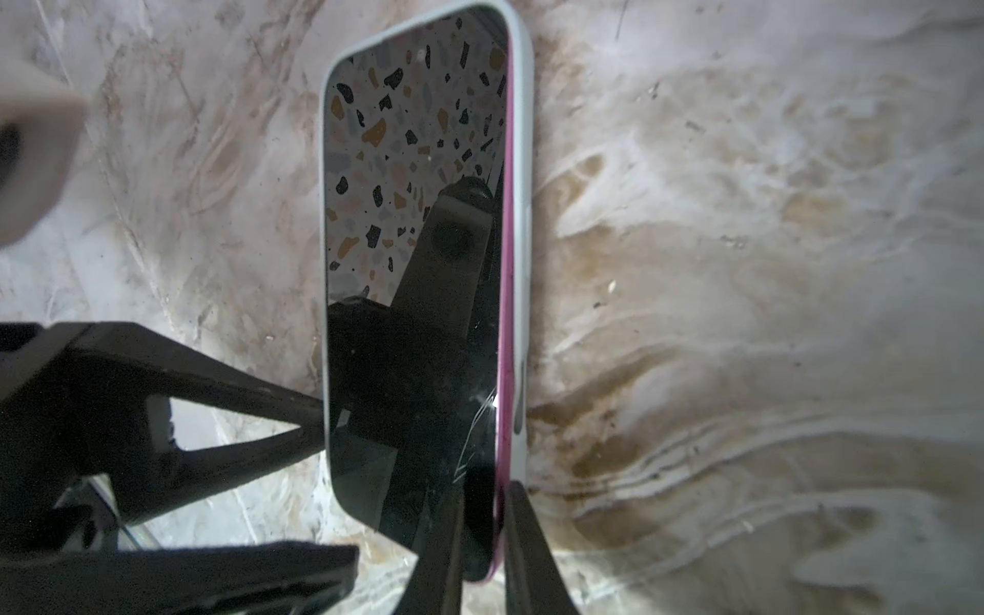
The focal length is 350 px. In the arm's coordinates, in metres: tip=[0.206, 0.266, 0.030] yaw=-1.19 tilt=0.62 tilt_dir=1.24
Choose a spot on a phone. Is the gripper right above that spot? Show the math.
Phone: pixel (425, 126)
Going straight down, the gripper lands at: (485, 497)
Offset right in the picture ≈ -0.021 m
Offset up in the picture ≈ 0.099 m
Picture right, in the arm's axes = (cos(yaw), sin(yaw)) = (cos(-1.19), sin(-1.19)) = (0.372, -0.928)
Picture up, in the arm's axes = (-sin(yaw), cos(yaw)) = (0.928, 0.372)
Move = offset right × picture right + offset up × picture up = -0.021 × (0.372, -0.928) + 0.099 × (0.928, 0.372) = (0.084, 0.056) m
Target = tip + move = (0.206, 0.266) + (0.084, 0.056) = (0.290, 0.322) m
Length of the move = √(0.084² + 0.056²) = 0.101 m
Lined up (within 0.02 m)? 0.101 ≥ 0.02, so no
